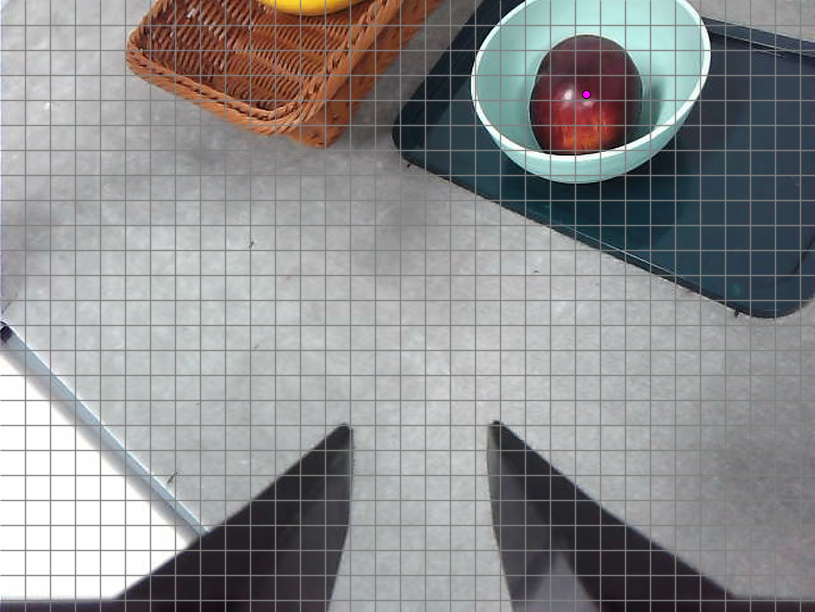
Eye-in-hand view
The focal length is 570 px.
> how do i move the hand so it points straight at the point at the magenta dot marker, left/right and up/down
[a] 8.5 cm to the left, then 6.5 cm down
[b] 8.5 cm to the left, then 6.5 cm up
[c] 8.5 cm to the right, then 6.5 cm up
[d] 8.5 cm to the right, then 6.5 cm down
c
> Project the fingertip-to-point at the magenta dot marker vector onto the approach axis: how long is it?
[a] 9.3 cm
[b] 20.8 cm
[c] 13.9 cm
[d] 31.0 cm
b
